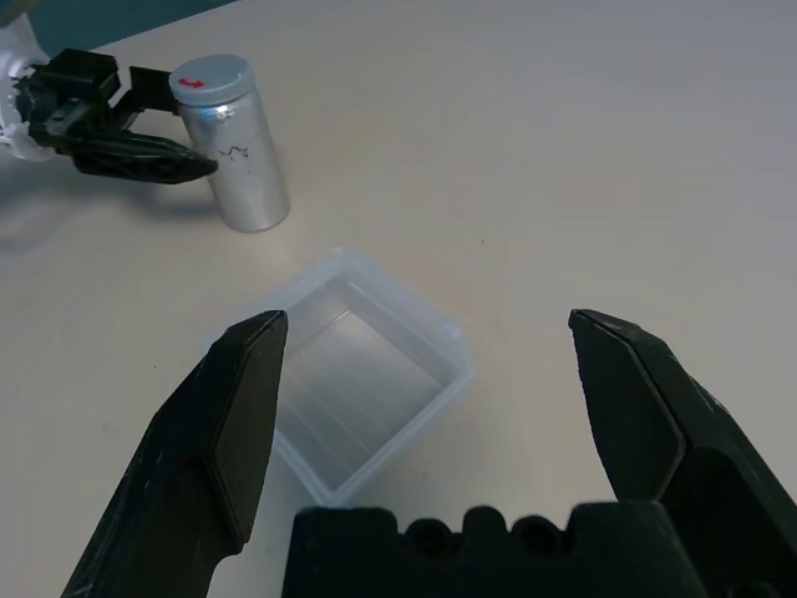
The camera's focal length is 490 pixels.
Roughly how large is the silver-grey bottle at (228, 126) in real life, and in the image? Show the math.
Actual size ≈ 12.3 cm
Edges: (202, 57), (268, 227)
Apparent size = sqrt((268 - 202)^2 + (227 - 57)^2) = 182 px
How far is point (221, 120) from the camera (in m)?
0.306
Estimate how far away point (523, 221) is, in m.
0.372
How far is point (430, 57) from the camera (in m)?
0.583
